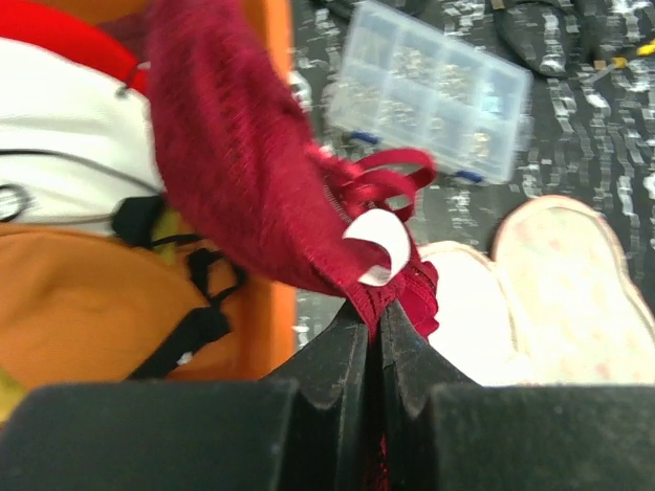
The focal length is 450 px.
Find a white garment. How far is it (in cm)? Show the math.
Pixel: (33, 101)
Edges: (38, 222), (61, 57)
Size in the image = √((61 - 38)² + (222 - 57)²) = 167 px
Physical size ≈ 10.8 cm
Distance from the camera = focal length · physical size / size in the image = 450 · 10.8 / 167 = 29.1 cm
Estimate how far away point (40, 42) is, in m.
0.304
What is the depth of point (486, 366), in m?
0.479
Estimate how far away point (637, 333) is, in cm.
56.4
